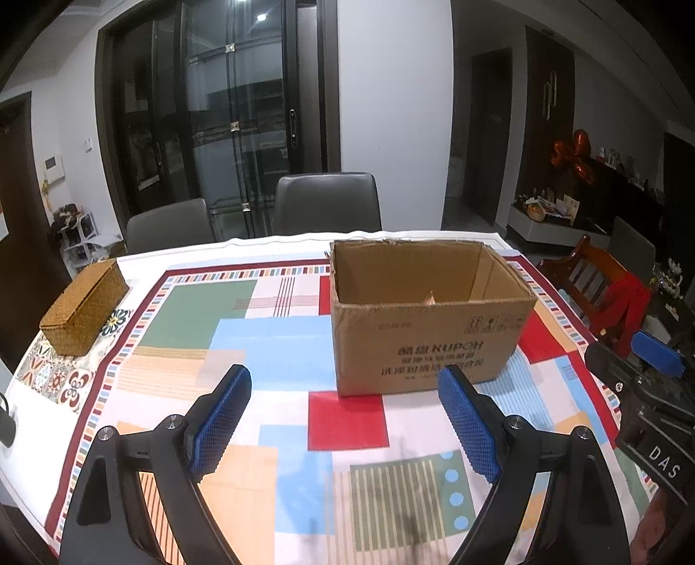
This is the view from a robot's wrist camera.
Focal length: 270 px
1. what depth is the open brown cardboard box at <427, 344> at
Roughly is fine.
11in
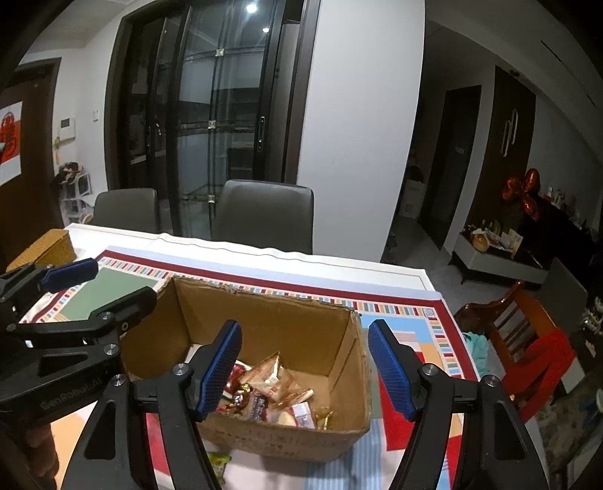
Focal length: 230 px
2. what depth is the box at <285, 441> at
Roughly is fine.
6in
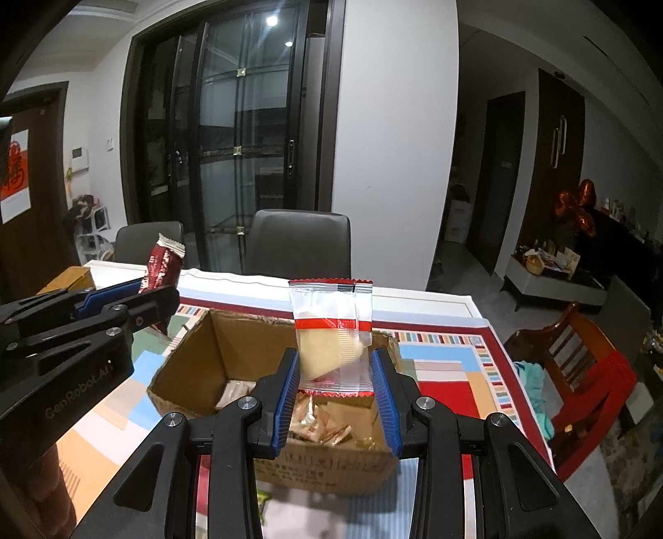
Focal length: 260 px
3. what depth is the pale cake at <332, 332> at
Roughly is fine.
5in
